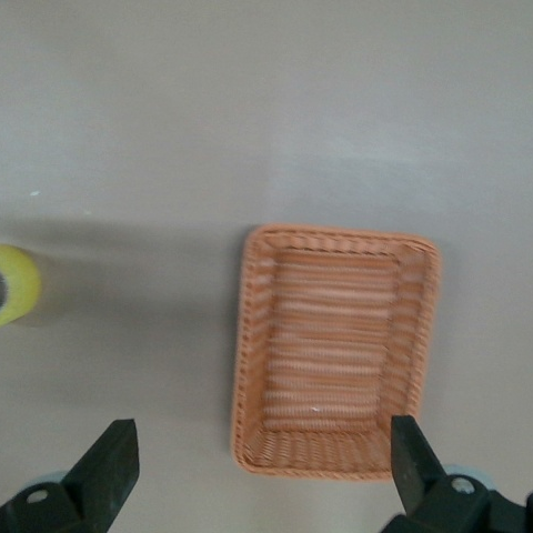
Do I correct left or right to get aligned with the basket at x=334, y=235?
It's right for the basket at x=334, y=235.
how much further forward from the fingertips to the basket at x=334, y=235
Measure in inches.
Looks like 15.2 in.
